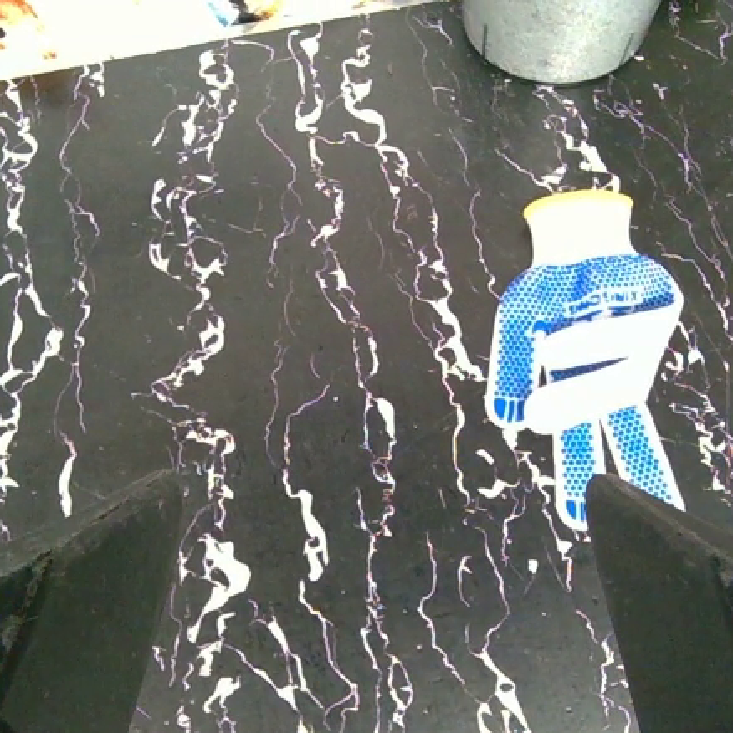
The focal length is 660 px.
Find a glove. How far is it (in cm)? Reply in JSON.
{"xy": [588, 320], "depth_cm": 40.4}
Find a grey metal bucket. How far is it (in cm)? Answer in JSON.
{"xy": [558, 41], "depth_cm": 45.1}
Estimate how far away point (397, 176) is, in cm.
46.4
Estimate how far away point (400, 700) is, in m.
0.35
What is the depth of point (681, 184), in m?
0.45
